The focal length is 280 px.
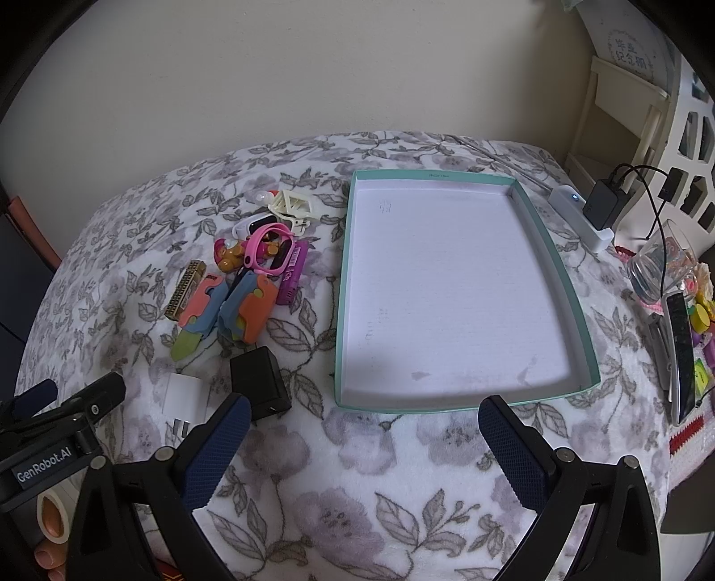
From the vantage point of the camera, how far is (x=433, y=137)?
1.414 ft

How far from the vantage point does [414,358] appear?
228 mm

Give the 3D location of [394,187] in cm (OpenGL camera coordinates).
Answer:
(4.3, 17.2, -34.1)

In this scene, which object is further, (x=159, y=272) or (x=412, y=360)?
(x=159, y=272)

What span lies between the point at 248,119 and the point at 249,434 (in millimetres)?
582

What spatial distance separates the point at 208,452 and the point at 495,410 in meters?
0.10

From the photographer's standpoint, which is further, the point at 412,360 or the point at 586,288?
the point at 586,288

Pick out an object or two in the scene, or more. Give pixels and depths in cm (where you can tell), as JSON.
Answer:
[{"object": "pink band", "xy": [268, 250]}, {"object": "teal tray", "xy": [552, 250], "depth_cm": 24.7}]

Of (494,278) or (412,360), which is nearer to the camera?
(412,360)

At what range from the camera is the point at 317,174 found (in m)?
0.38

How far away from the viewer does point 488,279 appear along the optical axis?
26.1 centimetres

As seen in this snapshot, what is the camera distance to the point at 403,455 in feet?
0.62

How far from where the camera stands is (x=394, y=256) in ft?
0.93

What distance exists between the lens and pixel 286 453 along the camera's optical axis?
19.6cm

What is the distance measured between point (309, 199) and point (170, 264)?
0.22 m

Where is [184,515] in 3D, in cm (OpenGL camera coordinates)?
(-4.1, -4.6, -4.0)

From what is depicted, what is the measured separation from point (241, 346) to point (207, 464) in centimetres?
19.5

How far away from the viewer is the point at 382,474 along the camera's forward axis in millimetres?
184
